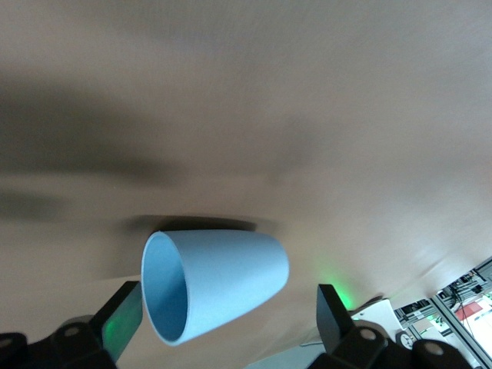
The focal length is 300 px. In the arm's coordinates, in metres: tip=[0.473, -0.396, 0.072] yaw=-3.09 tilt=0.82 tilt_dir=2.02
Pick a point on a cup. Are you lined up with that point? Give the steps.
Cup: at (211, 284)
Spot straight below the gripper: (189, 199)
Offset right in the image ≈ -0.006 m, ignoring height (the point only appears right of the landing spot because of the viewpoint)
Offset up in the image ≈ -0.012 m
Image right, in the arm's axes = (cos(yaw), sin(yaw)) = (cos(-3.09), sin(-3.09)) = (-0.999, -0.052)
Image up, in the arm's axes = (-sin(yaw), cos(yaw)) = (0.052, -0.999)
Move = offset right × image right + offset up × image up = -0.006 × (-0.999, -0.052) + (-0.012) × (0.052, -0.999) = (0.005, 0.012) m
New position = tip + move = (0.473, -0.396) + (0.005, 0.012) = (0.478, -0.384) m
Distance to move = √(0.005² + 0.012²) = 0.013 m
Lined up (within 0.02 m)? 0.013 < 0.02, so yes
